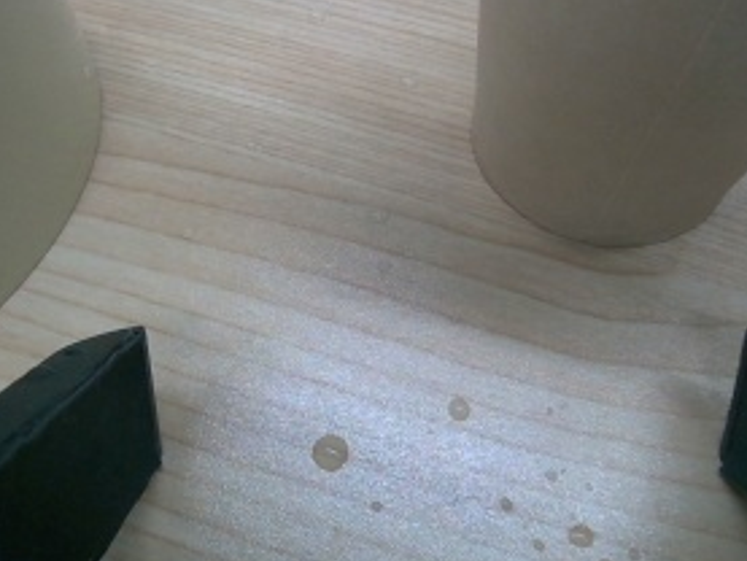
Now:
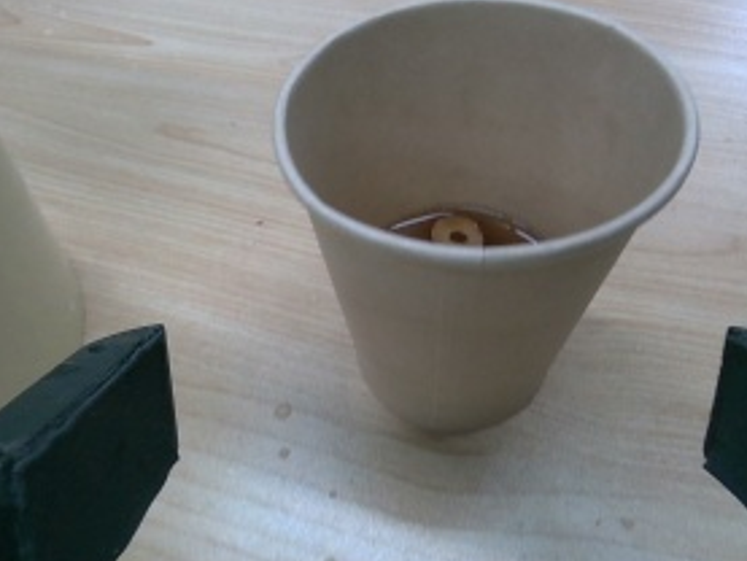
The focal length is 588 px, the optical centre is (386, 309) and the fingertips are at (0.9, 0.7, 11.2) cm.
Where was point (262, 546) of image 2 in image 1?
[367, 380]
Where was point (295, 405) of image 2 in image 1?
[395, 209]
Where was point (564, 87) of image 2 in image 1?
out of view
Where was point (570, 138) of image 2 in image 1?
out of view
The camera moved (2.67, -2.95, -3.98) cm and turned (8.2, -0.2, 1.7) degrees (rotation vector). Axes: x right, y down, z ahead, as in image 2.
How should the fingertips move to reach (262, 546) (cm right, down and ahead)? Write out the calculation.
In image 1: (367, 380)
Lens distortion: small
Without the rotation = (367, 380) rotated by (-8.2, 0.2, -1.7) degrees = (372, 468)
Shift in x = 372 − 262 = 110 px
Pixels from centre = 372 − 386 = -14 px
Depth = (focal length × move right − pixels from centre × move ahead) ÷ shift = (588 × 2.67 − (-14) × (-3.98)) ÷ 110 = (1569.96 − 55.72) ÷ 110 = 1514.24 ÷ 110 = 13.8 cm
Right of the camera = (x − centre x) × depth ÷ focal length = (262 − 386) × 13.8 ÷ 588 = -2.9 cm
Down from the camera = (y − centre y) × depth ÷ focal length = (546 − 309) × 13.8 ÷ 588 = 5.6 cm
Offset = (right, down, depth) − fingertips = (-2.9, 5.6, 13.8) − (0.9, 0.7, 11.2) = (-3.8, 4.9, 2.6) cm
Is that point where the fingertips would close? no
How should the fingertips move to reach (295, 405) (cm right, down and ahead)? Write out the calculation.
In image 1: (395, 209)
Lens distortion: small
Without the rotation = (395, 209) rotated by (-8.2, 0.2, -1.7) degrees = (395, 294)
Shift in y = 294 − 405 = -111 px
Pixels from centre = 294 − 309 = -15 px
Depth = (focal length × move down − pixels from centre × move ahead) ÷ shift = (588 × (-2.95) − (-15) × (-3.98)) ÷ (-111) = (-1734.6 − 59.7) ÷ (-111) = -1794.3 ÷ (-111) = 16.2 cm
Right of the camera = (x − centre x) × depth ÷ focal length = (295 − 386) × 16.2 ÷ 588 = -2.5 cm
Down from the camera = (y − centre y) × depth ÷ focal length = (405 − 309) × 16.2 ÷ 588 = 2.6 cm
Offset = (right, down, depth) − fingertips = (-2.5, 2.6, 16.2) − (0.9, 0.7, 11.2) = (-3.4, 1.9, 5.0) cm
Is that point where the fingertips would close? no
